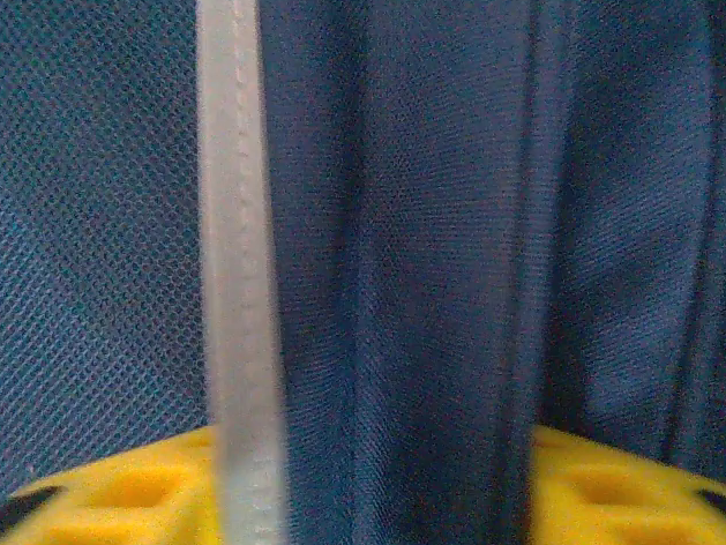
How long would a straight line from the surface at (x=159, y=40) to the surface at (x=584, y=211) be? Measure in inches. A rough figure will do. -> 4
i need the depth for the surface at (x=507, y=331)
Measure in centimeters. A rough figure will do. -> 8
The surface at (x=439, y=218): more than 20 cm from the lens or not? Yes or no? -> No.
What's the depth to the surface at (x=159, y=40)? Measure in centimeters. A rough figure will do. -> 11
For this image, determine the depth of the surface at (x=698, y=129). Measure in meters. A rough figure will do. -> 0.09
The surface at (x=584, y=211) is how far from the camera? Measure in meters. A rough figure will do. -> 0.09
